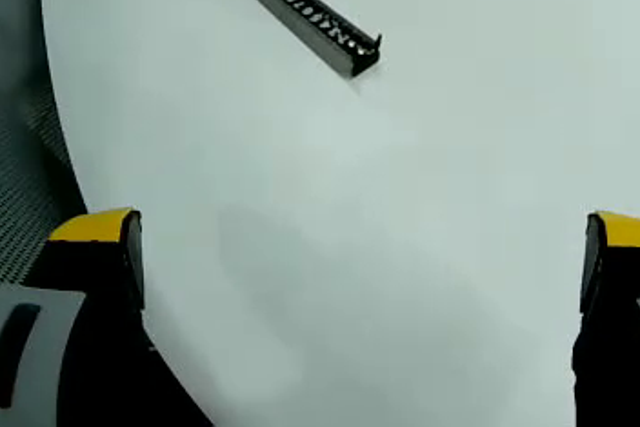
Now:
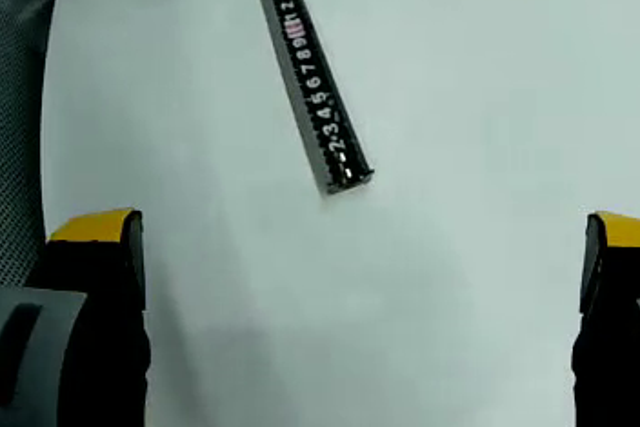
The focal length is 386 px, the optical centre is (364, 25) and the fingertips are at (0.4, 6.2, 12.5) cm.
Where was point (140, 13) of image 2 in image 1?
[137, 18]
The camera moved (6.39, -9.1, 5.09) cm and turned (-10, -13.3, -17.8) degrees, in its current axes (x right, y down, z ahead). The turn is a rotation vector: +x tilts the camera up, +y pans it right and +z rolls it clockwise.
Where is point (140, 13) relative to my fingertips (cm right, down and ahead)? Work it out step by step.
Match in image 1: (137, 18)
Lens distortion: large, but it has little effect on this depth
Without the rotation = (137, 18) rotated by (10, 13.3, 17.8) degrees = (260, -97)
Disparity in x = 260 - 140 = 120 px
Pixels from centre = 260 - 364 = -104 px
Depth = (focal length * move right - pixels from centre * move ahead) / disparity = (386 * 6.39 - (-104) * 5.09) / 120 = (2466.54 - (-529.36)) / 120 = 2995.9 / 120 = 25.0 cm
Right of the camera ≈ -16.4 cm
Down from the camera ≈ -0.9 cm
Offset = (right, down, depth) - fingertips = (-16.4, -0.9, 25.0) - (0.4, 6.2, 12.5) = (-16.8, -7.1, 12.5) cm
Is that point where the fingertips would close? no
